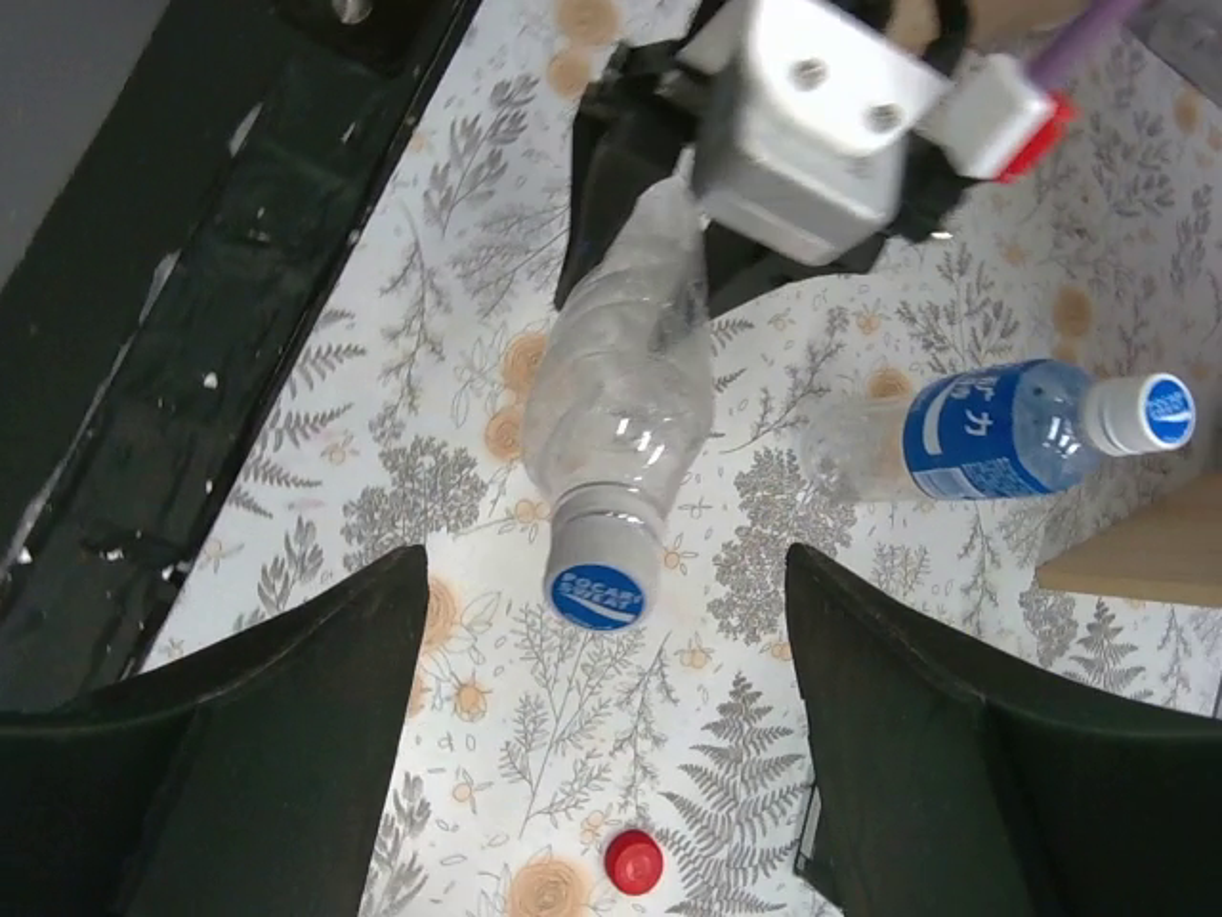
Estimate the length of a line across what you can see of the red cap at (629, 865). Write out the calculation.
True size ≈ 3.0 cm
Opposite edges: (613, 883), (653, 842)
Apparent size = √((653 - 613)² + (883 - 842)²) = 57 px
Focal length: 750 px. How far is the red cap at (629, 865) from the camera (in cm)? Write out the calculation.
Distance = focal length · true size / apparent size = 750 · 3.0 / 57 = 39.5 cm
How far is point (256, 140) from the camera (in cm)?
38.0
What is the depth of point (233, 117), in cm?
37.7
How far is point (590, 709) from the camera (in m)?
0.418
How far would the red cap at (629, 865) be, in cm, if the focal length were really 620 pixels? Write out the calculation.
Distance = focal length · true size / apparent size = 620 · 3.0 / 57 = 32.6 cm
